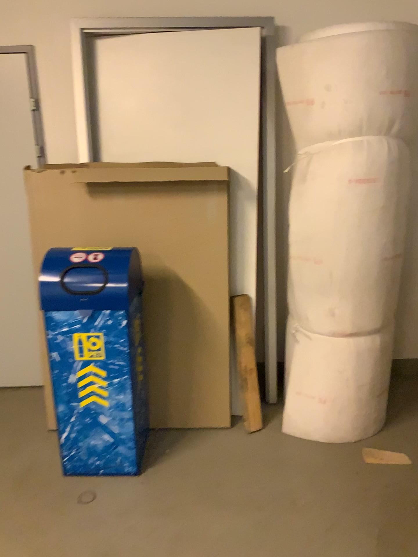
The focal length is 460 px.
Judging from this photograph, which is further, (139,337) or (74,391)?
(139,337)

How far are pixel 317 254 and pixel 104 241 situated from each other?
107 centimetres

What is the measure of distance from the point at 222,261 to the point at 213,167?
48 cm

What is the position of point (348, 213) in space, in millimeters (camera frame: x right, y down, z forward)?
(638, -269, 2113)

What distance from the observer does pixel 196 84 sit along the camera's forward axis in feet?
7.87

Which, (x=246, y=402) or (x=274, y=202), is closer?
(x=246, y=402)

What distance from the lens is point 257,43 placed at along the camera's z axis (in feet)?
7.64

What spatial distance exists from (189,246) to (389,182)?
996 millimetres

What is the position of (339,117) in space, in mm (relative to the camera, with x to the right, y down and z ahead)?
(571, -673, 2018)

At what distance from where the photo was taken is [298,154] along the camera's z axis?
86.1 inches

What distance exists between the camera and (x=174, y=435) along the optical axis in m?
2.53

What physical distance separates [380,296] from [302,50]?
3.91ft

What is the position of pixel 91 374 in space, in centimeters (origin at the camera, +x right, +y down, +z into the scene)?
(-51, 45, 205)

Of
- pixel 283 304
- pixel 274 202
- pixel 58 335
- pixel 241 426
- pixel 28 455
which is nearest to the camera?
pixel 58 335

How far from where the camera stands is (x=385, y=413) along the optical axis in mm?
2686

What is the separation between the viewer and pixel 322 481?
2156 mm

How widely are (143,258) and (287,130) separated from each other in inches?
43.9

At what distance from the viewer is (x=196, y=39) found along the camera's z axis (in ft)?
7.75

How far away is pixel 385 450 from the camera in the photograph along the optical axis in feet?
7.68

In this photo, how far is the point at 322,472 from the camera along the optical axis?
221 cm

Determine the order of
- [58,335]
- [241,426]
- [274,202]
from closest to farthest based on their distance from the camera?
1. [58,335]
2. [241,426]
3. [274,202]

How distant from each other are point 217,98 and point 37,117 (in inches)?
39.8

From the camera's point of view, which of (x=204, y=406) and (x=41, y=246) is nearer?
(x=41, y=246)
